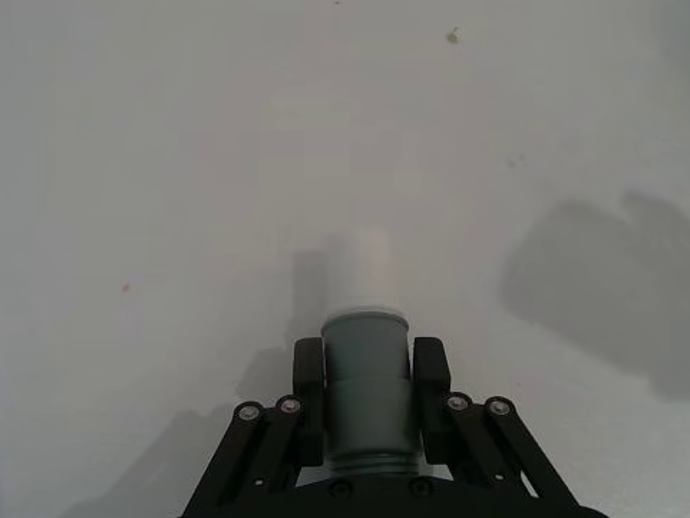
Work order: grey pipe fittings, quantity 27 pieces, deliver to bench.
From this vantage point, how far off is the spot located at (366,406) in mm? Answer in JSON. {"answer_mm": 150}
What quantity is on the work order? 27 pieces
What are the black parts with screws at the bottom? A gripper's jaws
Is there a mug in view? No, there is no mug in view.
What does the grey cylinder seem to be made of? Plastic, by the look of it
